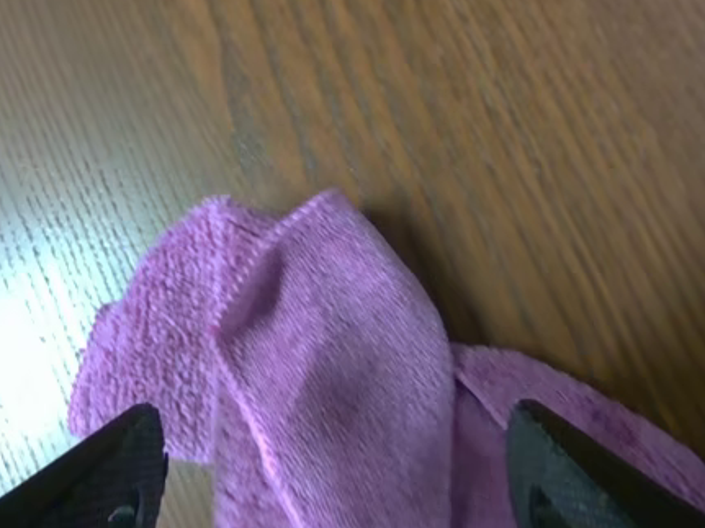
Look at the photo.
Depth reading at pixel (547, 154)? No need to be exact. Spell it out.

Nineteen centimetres

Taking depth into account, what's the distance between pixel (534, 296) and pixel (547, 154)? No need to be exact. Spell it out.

Five centimetres

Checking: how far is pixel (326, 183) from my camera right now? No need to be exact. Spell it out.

Nineteen centimetres

